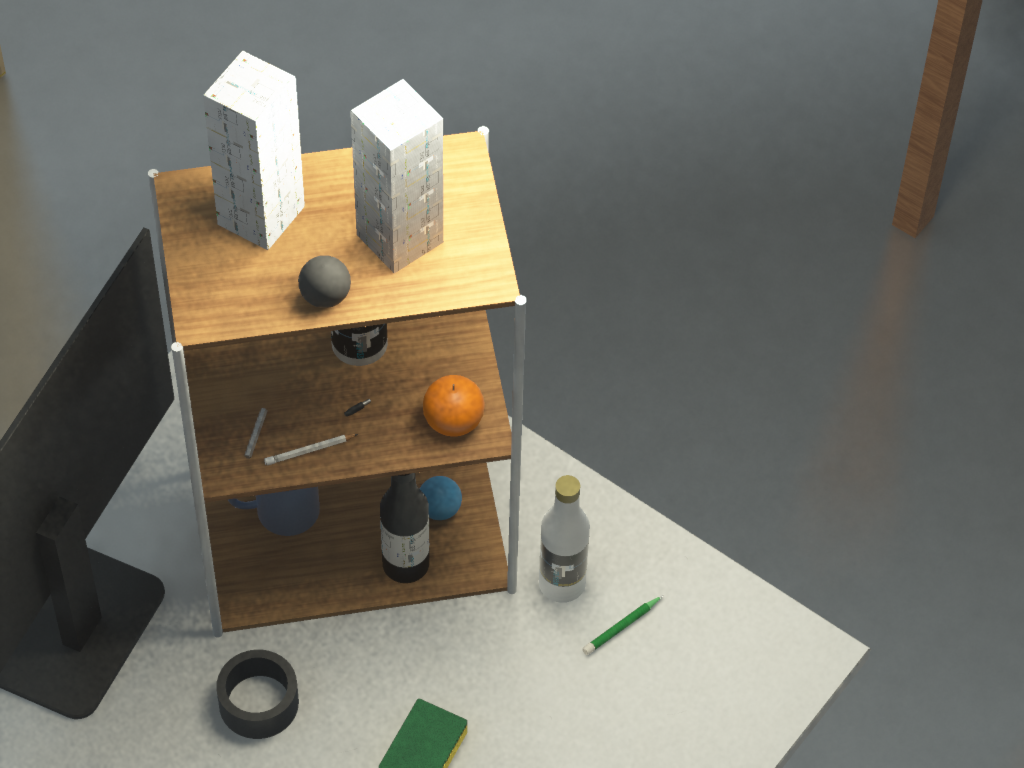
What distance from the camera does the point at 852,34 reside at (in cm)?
524.6

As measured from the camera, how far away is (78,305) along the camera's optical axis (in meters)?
4.879

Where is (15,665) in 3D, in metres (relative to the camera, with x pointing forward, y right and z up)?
(3.555, -0.616, -0.349)

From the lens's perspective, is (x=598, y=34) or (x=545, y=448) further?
(x=598, y=34)

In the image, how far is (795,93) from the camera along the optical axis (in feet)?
16.947

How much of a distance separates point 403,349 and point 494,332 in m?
1.411

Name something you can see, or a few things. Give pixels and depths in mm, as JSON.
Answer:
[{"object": "monitor", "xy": [68, 490], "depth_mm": 3401}, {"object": "box", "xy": [398, 175], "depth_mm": 2998}]

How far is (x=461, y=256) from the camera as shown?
10.326 feet

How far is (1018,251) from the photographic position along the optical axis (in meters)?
4.974

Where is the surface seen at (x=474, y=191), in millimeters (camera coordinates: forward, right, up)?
(3198, -42, 215)

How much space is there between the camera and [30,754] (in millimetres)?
3498

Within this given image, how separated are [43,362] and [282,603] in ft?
4.388

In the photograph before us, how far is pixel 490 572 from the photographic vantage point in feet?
11.944

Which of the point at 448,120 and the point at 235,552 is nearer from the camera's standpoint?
the point at 235,552

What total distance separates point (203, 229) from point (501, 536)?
2.317 feet

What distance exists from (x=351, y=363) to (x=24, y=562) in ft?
1.483

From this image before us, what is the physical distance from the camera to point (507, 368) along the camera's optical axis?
4.819 meters

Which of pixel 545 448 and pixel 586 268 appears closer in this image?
pixel 545 448
